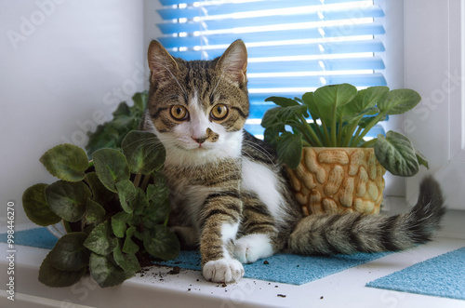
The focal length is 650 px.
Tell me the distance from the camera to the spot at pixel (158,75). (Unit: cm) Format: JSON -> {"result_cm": 92.4}
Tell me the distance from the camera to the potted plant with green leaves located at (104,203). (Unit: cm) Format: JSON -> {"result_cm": 84.2}
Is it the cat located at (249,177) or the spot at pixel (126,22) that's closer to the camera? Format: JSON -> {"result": "cat located at (249,177)"}
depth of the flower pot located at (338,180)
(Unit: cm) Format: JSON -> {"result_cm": 96.3}
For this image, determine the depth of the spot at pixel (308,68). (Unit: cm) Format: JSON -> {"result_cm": 115.4}
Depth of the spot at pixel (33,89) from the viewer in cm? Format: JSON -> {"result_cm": 107.0}
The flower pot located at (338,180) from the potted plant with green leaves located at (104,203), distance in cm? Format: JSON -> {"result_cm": 34.5}
